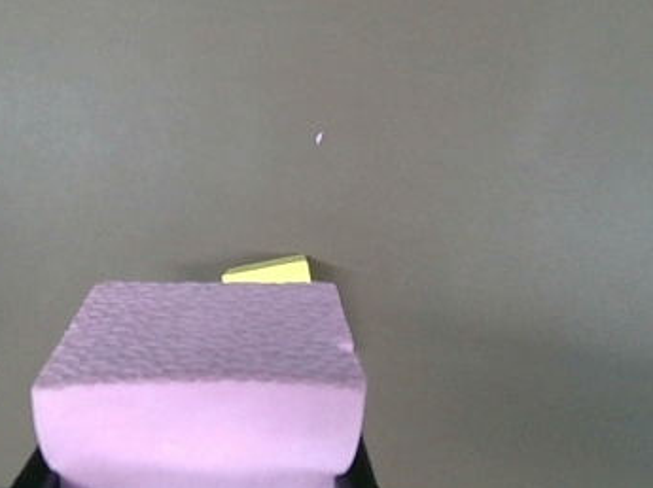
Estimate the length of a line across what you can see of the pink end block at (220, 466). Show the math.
True size ≈ 5.4 cm
Opposite edges: (52, 466), (347, 466)
Size in the image = 347 - 52 = 295 px
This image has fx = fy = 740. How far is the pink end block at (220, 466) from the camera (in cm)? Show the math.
Distance from the camera = focal length × true size / size in the image = 740 × 5.4 / 295 = 13.5 cm
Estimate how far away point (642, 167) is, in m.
0.56
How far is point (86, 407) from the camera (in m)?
0.13
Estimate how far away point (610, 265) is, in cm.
55.6
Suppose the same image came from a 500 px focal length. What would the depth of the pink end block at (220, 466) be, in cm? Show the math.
Distance from the camera = focal length × true size / size in the image = 500 × 5.4 / 295 = 9.2 cm
